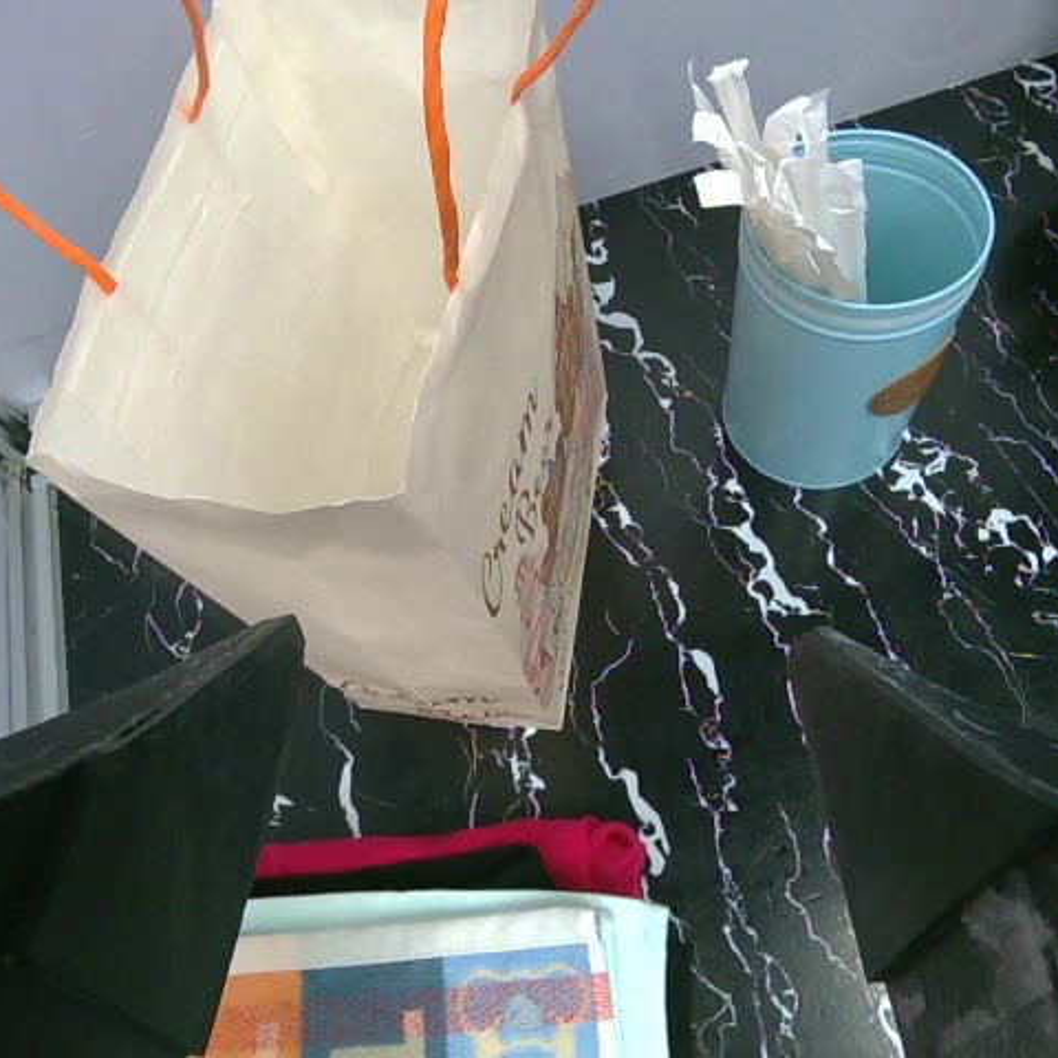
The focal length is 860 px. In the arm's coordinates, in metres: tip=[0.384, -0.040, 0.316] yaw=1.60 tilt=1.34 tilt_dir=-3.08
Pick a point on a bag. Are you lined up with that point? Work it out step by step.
Bag: pixel (347, 439)
Spot straight below the gripper: (624, 850)
Error right in the picture ~ -0.133 m
Error up in the picture ~ 0.191 m
Picture right, in the arm's axes = (cos(yaw), sin(yaw)) = (cos(1.60), sin(1.60)) = (-0.029, 1.000)
Picture up, in the arm's axes = (-sin(yaw), cos(yaw)) = (-1.000, -0.029)
Move = error right * picture right + error up * picture up = -0.133 * (-0.029, 1.000) + 0.191 * (-1.000, -0.029) = (-0.187, -0.139) m
Target = tip + move = (0.384, -0.040) + (-0.187, -0.139) = (0.197, -0.179) m
Distance to move = sqrt((-0.187)**2 + (-0.139)**2) = 0.233 m
Lined up (within 0.02 m)? 0.233 >= 0.02, so no
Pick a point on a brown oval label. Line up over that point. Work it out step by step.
Brown oval label: pixel (900, 395)
Spot straight below the gripper: (624, 850)
Error right in the picture ~ 0.141 m
Error up in the picture ~ 0.199 m
Picture right, in the arm's axes = (cos(yaw), sin(yaw)) = (cos(1.60), sin(1.60)) = (-0.029, 1.000)
Picture up, in the arm's axes = (-sin(yaw), cos(yaw)) = (-1.000, -0.029)
Move = error right * picture right + error up * picture up = 0.141 * (-0.029, 1.000) + 0.199 * (-1.000, -0.029) = (-0.203, 0.135) m
Target = tip + move = (0.384, -0.040) + (-0.203, 0.135) = (0.181, 0.095) m
Distance to move = sqrt((-0.203)**2 + 0.135**2) = 0.244 m
Lined up to begin with (within 0.02 m)? 0.244 >= 0.02, so no
